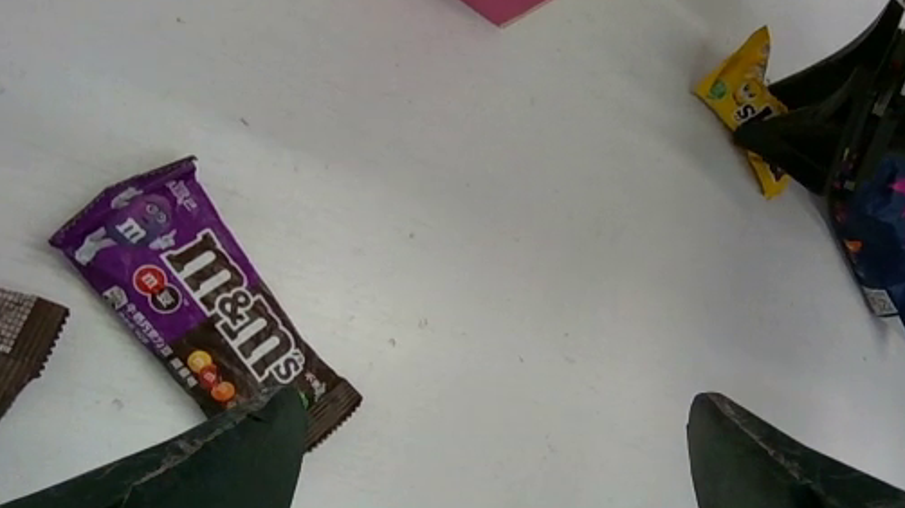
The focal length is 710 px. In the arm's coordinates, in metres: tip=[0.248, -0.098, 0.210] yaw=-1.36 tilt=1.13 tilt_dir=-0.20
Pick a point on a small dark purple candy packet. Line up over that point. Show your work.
Small dark purple candy packet: at (154, 247)
Spot straight below the gripper: (210, 395)
Error right in the image ≈ -0.029 m
Error up in the image ≈ 0.057 m
Image right, in the arm's axes = (cos(yaw), sin(yaw)) = (cos(-1.36), sin(-1.36)) = (0.209, -0.978)
Image up, in the arm's axes = (-sin(yaw), cos(yaw)) = (0.978, 0.209)
Move = error right × image right + error up × image up = -0.029 × (0.209, -0.978) + 0.057 × (0.978, 0.209) = (0.050, 0.040) m
New position = tip + move = (0.248, -0.098) + (0.050, 0.040) = (0.298, -0.058) m
Distance to move = √(0.050² + 0.040²) = 0.064 m
Lined up before the move (within 0.02 m)? 0.064 ≥ 0.02, so no
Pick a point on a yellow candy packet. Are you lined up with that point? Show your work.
Yellow candy packet: at (734, 89)
Spot straight below the gripper: (210, 395)
Error right in the image ≈ 0.326 m
Error up in the image ≈ 0.213 m
Image right, in the arm's axes = (cos(yaw), sin(yaw)) = (cos(-1.36), sin(-1.36)) = (0.209, -0.978)
Image up, in the arm's axes = (-sin(yaw), cos(yaw)) = (0.978, 0.209)
Move = error right × image right + error up × image up = 0.326 × (0.209, -0.978) + 0.213 × (0.978, 0.209) = (0.276, -0.274) m
New position = tip + move = (0.248, -0.098) + (0.276, -0.274) = (0.524, -0.372) m
Distance to move = √(0.276² + (-0.274)²) = 0.389 m
Lined up (within 0.02 m)? 0.389 ≥ 0.02, so no
